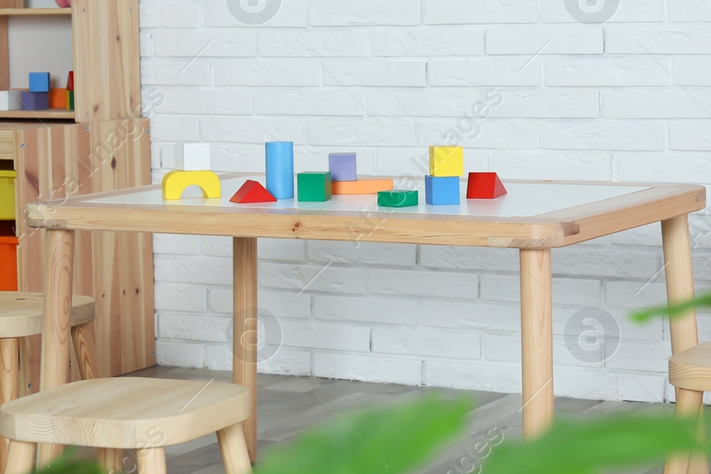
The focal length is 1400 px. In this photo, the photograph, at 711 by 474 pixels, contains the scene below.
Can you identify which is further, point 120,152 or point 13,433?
point 120,152

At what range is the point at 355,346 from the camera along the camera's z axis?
372cm

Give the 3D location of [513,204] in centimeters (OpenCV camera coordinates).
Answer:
(27, -5, 237)

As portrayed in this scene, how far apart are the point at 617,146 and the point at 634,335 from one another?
460 millimetres

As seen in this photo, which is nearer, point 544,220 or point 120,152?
point 544,220

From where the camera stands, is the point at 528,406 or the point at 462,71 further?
the point at 462,71

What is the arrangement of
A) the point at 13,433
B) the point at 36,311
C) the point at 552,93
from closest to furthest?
the point at 13,433 < the point at 36,311 < the point at 552,93

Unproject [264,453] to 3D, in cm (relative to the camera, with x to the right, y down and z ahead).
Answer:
(-20, 47, 307)

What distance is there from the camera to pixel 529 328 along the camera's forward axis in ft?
7.07

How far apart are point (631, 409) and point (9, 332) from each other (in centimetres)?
146

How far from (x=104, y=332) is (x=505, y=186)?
1.49 m

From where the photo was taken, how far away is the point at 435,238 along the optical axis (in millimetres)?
2185

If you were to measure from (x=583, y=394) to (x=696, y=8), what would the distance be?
980 mm

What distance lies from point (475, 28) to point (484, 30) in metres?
0.03

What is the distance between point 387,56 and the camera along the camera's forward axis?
11.7 ft

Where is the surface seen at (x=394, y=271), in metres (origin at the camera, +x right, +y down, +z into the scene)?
(0.10, 0.09, 3.65)

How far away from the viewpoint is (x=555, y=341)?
3490 millimetres

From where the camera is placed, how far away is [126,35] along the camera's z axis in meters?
3.83

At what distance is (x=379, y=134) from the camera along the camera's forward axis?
3616 mm

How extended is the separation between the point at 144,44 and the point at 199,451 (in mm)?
1320

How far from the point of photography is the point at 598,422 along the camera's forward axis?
297mm

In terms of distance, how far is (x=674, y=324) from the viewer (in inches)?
103

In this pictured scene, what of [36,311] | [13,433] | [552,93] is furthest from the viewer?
[552,93]
